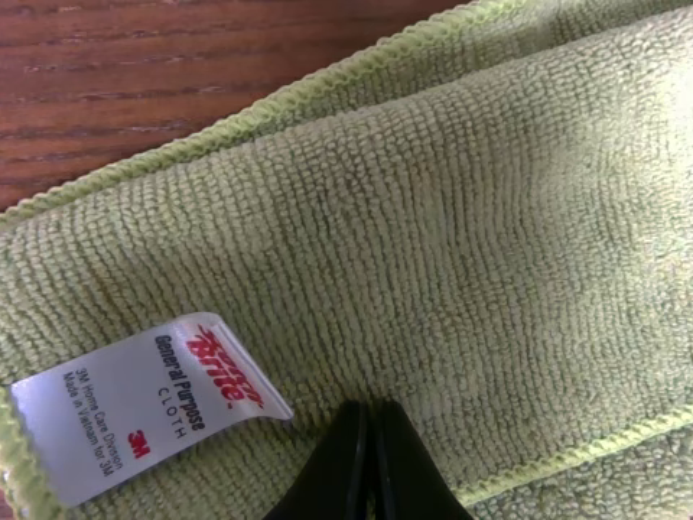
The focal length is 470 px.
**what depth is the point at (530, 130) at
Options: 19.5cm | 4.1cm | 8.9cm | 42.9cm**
8.9cm

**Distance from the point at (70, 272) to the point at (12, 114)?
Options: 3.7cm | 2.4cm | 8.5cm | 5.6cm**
3.7cm

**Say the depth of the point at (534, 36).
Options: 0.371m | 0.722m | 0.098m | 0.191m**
0.098m

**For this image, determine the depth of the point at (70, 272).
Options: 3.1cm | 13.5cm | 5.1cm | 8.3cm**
8.3cm

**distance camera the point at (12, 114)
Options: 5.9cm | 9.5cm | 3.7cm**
9.5cm

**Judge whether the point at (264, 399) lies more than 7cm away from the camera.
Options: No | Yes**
Yes

